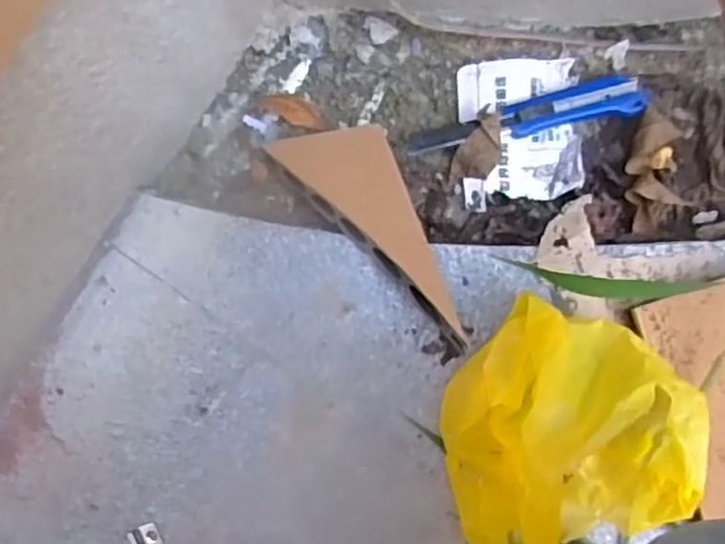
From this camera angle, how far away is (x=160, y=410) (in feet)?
2.014

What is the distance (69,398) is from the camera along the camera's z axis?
61.7 cm

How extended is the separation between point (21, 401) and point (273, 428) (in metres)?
0.245

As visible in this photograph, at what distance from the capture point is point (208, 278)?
61.6cm

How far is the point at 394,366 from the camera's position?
61.4cm

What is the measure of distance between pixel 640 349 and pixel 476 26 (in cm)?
33.9

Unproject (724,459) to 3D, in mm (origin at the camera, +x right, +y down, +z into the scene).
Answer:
(303, 159, 592)

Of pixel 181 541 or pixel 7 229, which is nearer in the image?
pixel 7 229

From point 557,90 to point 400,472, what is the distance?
0.384 m

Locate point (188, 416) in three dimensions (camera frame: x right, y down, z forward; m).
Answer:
(-0.163, 0.135, 0.614)

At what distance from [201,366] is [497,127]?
1.141 feet

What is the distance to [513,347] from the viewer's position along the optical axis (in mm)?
548

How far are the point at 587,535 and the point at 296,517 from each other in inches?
10.08

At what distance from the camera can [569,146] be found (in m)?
0.658

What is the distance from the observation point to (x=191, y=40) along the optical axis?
54.8 centimetres

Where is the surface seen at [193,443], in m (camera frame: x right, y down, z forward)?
(-0.159, 0.161, 0.615)

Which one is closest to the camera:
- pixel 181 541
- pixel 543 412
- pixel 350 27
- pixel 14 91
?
pixel 14 91

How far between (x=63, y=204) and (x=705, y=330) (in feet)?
1.723

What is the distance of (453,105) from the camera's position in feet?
2.217

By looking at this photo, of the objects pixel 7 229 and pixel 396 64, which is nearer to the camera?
pixel 7 229

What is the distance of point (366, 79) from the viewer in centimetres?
67.8

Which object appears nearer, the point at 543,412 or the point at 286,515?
the point at 543,412

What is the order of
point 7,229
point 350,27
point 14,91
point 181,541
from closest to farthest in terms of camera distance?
point 14,91 < point 7,229 < point 181,541 < point 350,27
